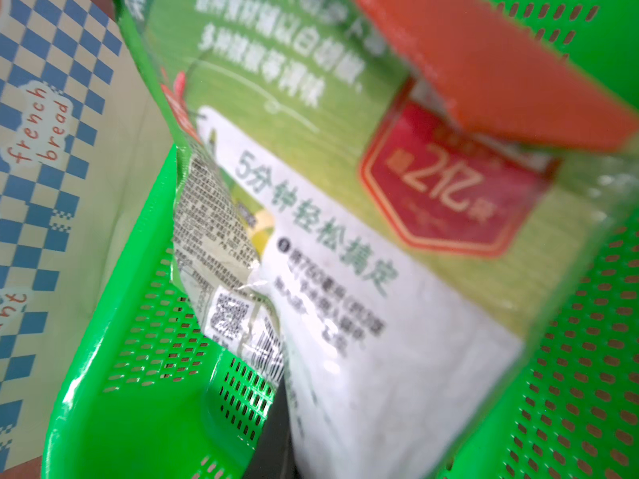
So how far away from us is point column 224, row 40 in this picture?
About 56mm
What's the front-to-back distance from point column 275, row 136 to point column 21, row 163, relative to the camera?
About 91mm
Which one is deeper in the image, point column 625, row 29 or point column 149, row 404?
Point column 149, row 404
